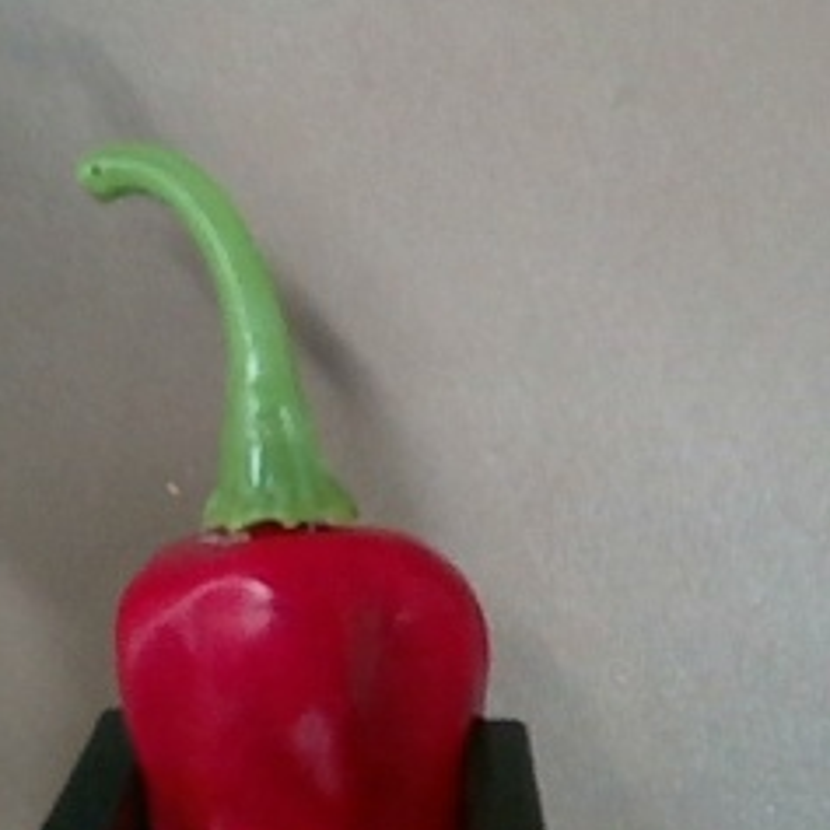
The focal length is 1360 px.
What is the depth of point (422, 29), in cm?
20.4
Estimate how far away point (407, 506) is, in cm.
21.2
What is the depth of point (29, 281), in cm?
20.5
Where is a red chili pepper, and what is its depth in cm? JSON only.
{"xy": [302, 653], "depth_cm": 13.9}
